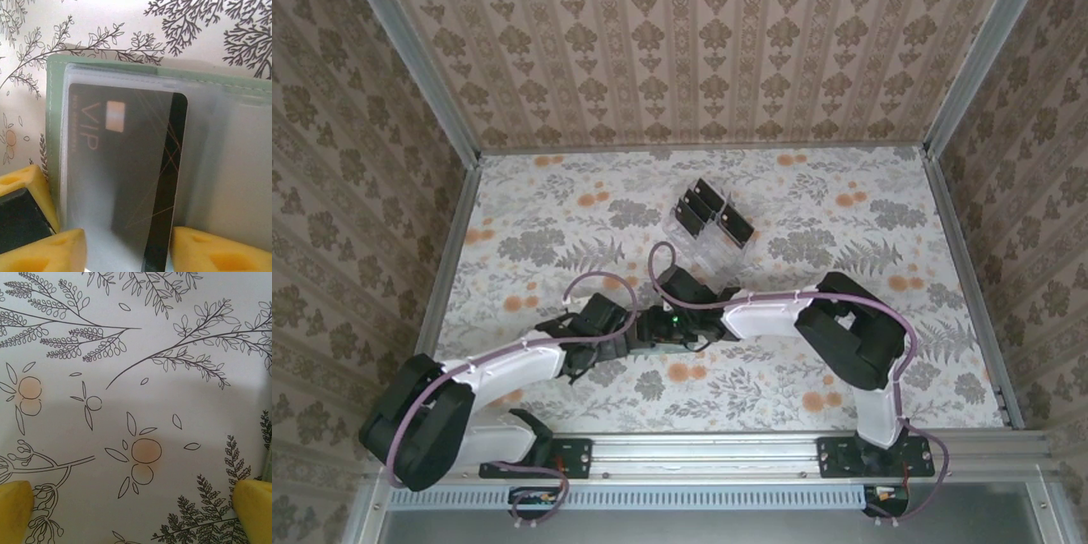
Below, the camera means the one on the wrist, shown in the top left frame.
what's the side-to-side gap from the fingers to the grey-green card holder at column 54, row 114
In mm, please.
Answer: That's 39mm to the left.
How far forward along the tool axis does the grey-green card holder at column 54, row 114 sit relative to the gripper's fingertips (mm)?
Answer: About 56mm along the axis.
